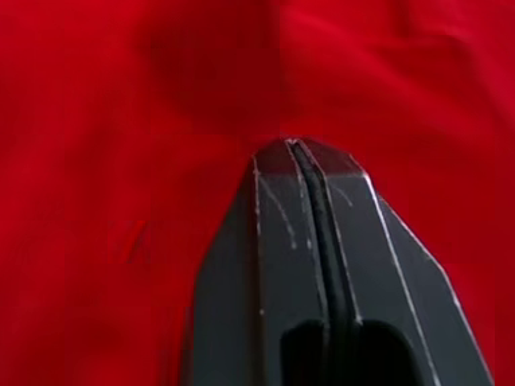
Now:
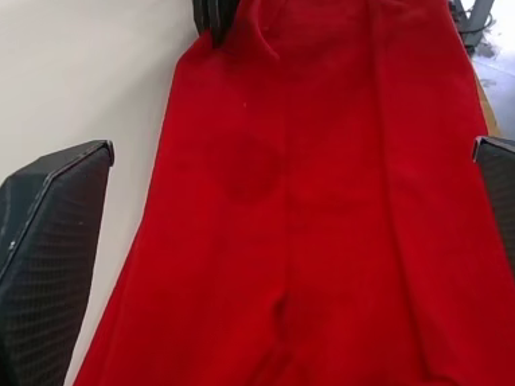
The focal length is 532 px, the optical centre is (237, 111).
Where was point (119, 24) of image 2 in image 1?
out of view
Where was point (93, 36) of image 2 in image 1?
out of view
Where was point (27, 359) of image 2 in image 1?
on the gripper
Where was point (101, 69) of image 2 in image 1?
out of view
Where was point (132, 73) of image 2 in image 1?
out of view
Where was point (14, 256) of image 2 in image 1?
on the gripper
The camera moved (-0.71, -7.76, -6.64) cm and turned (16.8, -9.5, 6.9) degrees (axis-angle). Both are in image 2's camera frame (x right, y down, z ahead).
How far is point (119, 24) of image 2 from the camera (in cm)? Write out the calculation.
In image 1: out of view, so can't triangulate
Depth ≈ 35.8 cm
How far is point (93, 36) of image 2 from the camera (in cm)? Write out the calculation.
In image 1: out of view, so can't triangulate
Depth ≈ 34.8 cm
